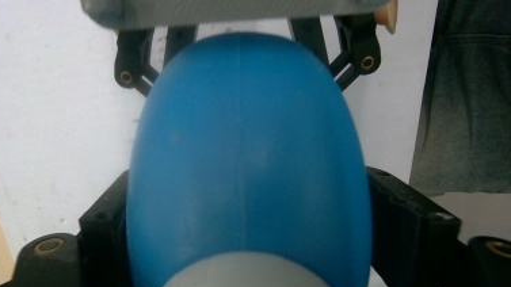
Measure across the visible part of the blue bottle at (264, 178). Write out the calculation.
Real size: about 5.2 cm
Edge pixels: (129, 178), (366, 178)
Size in pixels = 366 - 129 = 237 px
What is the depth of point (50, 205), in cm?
37.1
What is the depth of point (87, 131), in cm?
33.0
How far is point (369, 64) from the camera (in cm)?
11.4
